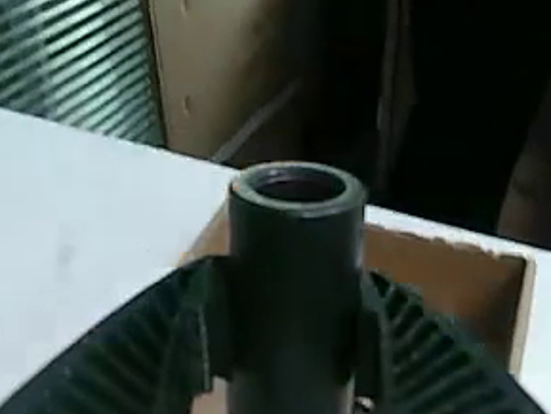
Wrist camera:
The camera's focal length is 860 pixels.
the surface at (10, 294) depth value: 46 centimetres
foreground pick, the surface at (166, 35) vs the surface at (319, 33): the surface at (166, 35)
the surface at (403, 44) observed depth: 129 centimetres
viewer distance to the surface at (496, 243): 50 centimetres
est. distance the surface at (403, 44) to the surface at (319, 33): 55 centimetres
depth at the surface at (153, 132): 134 centimetres
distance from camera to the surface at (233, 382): 14 centimetres
